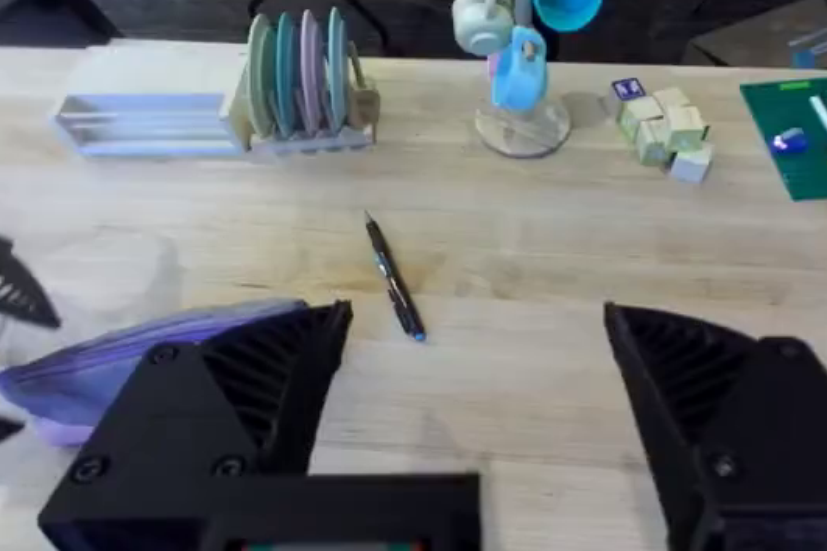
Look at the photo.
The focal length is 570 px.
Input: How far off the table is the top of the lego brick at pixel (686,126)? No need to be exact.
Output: Approximately 6 cm.
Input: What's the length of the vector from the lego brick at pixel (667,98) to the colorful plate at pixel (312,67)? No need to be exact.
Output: Approximately 35 cm.
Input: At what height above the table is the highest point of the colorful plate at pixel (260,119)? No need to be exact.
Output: Approximately 12 cm.
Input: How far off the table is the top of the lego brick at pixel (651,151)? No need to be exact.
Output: Approximately 3 cm.
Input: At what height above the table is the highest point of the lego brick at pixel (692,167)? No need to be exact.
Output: Approximately 3 cm.
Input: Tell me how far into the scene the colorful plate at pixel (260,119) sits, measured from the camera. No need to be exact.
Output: Approximately 55 cm.
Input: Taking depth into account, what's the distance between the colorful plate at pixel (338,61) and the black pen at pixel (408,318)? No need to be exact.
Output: Approximately 25 cm.
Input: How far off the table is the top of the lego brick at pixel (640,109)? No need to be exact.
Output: Approximately 3 cm.
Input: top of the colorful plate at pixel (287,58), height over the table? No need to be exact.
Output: Approximately 12 cm.
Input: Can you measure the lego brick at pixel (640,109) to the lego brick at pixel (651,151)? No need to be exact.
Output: Approximately 5 cm.
